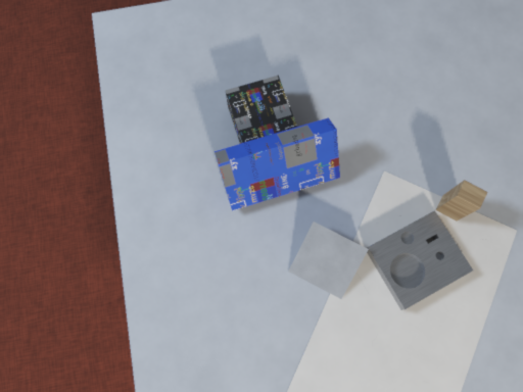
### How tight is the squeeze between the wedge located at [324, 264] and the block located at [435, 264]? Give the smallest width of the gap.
0.5 cm.

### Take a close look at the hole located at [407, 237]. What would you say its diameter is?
1.8 cm.

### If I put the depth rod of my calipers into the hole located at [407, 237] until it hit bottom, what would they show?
0.6 cm.

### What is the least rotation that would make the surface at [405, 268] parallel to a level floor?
0°.

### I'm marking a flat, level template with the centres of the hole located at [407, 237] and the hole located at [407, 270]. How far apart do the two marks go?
4.6 cm.

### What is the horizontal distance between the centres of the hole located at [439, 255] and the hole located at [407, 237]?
5.0 cm.

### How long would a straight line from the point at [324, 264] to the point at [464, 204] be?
20.5 cm.

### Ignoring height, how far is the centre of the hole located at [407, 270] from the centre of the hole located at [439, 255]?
5.1 cm.

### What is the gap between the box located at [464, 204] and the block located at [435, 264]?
1.0 cm.

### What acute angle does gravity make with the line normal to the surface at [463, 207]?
90°.

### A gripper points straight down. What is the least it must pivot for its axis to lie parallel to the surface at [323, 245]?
65°.

